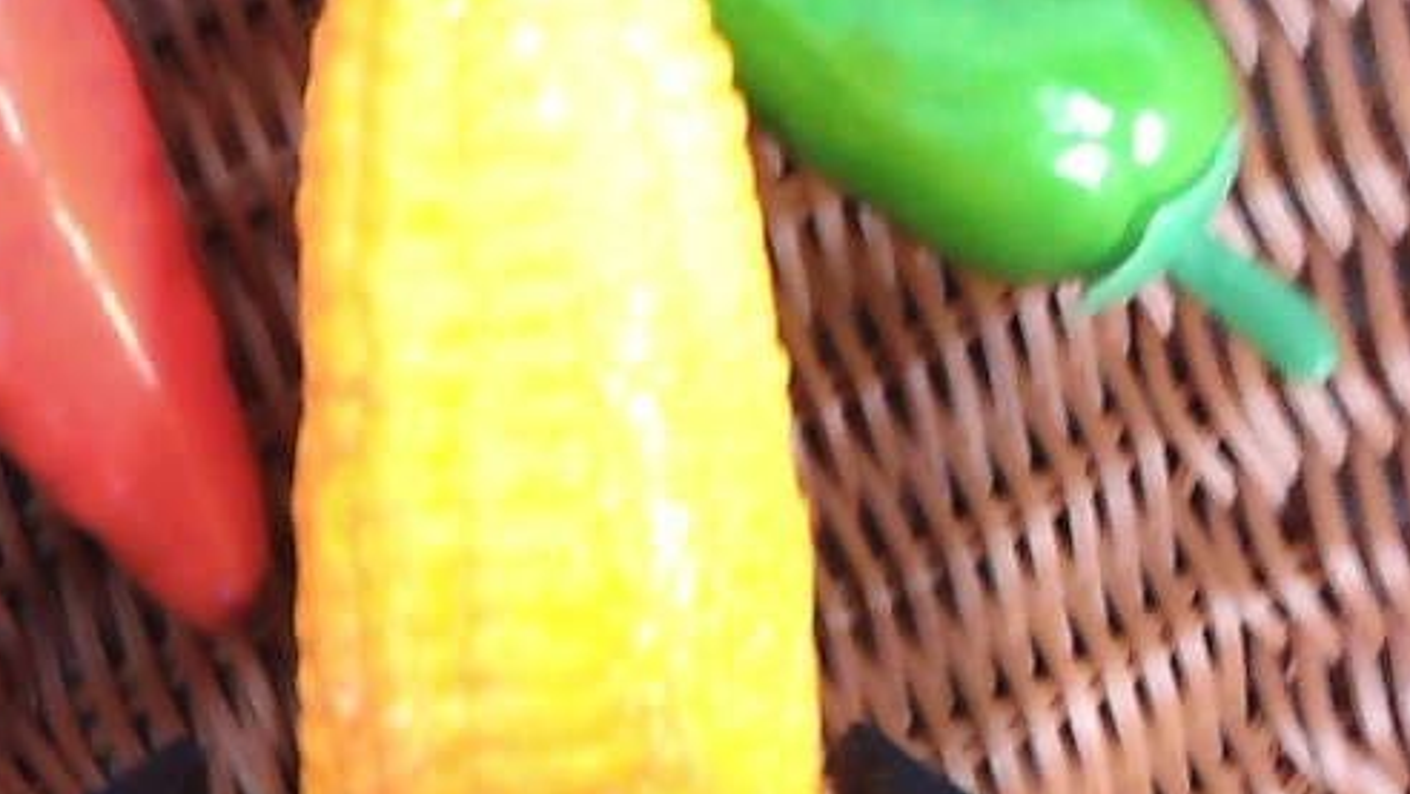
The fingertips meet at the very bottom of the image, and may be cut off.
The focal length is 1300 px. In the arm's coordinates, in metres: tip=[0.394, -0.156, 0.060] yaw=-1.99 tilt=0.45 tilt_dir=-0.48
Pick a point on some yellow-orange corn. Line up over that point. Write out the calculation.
Yellow-orange corn: pixel (566, 629)
Spot straight below the gripper: (536, 767)
Offset right in the image ≈ 0.002 m
Offset up in the image ≈ 0.014 m
Image right, in the arm's axes = (cos(yaw), sin(yaw)) = (cos(-1.99), sin(-1.99)) = (-0.407, -0.913)
Image up, in the arm's axes = (-sin(yaw), cos(yaw)) = (0.913, -0.407)
Move = offset right × image right + offset up × image up = 0.002 × (-0.407, -0.913) + 0.014 × (0.913, -0.407) = (0.012, -0.008) m
New position = tip + move = (0.394, -0.156) + (0.012, -0.008) = (0.406, -0.164) m
Distance to move = √(0.012² + (-0.008)²) = 0.014 m
Already lined up (within 0.02 m)? 0.014 < 0.02, so yes
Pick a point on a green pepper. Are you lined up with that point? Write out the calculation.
Green pepper: pixel (932, 27)
Spot straight below the gripper: (536, 767)
Offset right in the image ≈ 0.037 m
Offset up in the image ≈ 0.068 m
Image right, in the arm's axes = (cos(yaw), sin(yaw)) = (cos(-1.99), sin(-1.99)) = (-0.407, -0.913)
Image up, in the arm's axes = (-sin(yaw), cos(yaw)) = (0.913, -0.407)
Move = offset right × image right + offset up × image up = 0.037 × (-0.407, -0.913) + 0.068 × (0.913, -0.407) = (0.047, -0.061) m
New position = tip + move = (0.394, -0.156) + (0.047, -0.061) = (0.441, -0.217) m
Distance to move = √(0.047² + (-0.061)²) = 0.077 m
Lined up (within 0.02 m)? 0.077 ≥ 0.02, so no
